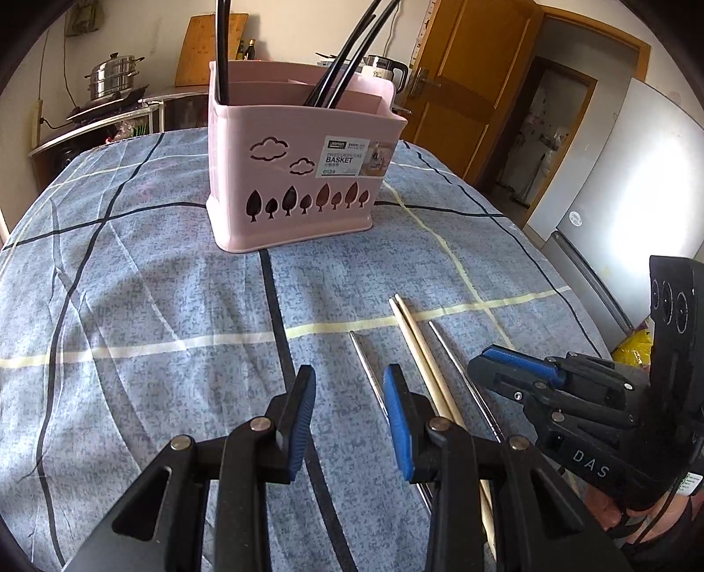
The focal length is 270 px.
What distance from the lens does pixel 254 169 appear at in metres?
0.152

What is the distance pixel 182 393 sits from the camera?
0.374 ft

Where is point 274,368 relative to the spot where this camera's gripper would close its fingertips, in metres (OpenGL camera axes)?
(-0.039, 0.000, -0.007)

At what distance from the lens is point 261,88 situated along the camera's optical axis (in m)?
0.139

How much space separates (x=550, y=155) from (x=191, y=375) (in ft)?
14.251

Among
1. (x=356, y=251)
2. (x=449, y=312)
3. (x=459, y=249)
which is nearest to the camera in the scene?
(x=449, y=312)

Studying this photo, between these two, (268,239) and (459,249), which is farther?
(459,249)

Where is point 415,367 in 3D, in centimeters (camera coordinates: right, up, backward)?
(4.2, -4.0, -16.0)

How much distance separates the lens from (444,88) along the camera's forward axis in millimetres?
1038

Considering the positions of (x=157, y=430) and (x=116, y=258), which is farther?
(x=116, y=258)

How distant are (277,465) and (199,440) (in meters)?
0.066

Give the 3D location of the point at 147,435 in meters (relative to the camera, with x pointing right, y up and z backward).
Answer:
(-0.097, -0.065, -0.093)

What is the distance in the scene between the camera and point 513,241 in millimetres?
318

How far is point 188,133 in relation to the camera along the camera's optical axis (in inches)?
13.62

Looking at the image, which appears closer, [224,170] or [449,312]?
[224,170]

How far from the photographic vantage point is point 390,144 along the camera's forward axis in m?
0.187

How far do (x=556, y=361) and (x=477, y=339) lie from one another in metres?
0.065

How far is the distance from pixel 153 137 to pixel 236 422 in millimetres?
497

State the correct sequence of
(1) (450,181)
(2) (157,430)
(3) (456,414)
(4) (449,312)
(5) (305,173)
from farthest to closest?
1. (1) (450,181)
2. (4) (449,312)
3. (5) (305,173)
4. (3) (456,414)
5. (2) (157,430)

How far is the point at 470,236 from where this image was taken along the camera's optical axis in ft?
0.954

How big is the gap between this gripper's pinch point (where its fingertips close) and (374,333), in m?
0.046

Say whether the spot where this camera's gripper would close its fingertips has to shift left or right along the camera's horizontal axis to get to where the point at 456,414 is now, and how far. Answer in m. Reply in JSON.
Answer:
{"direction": "right", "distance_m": 0.065}

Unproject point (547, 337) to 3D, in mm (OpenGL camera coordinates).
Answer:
(195, -34, -211)

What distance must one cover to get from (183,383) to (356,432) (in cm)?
9.3

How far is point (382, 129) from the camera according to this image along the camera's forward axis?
0.172 meters

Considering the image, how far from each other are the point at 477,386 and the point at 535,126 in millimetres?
3908

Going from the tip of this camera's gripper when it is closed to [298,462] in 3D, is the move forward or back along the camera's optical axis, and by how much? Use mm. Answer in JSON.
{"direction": "back", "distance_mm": 58}
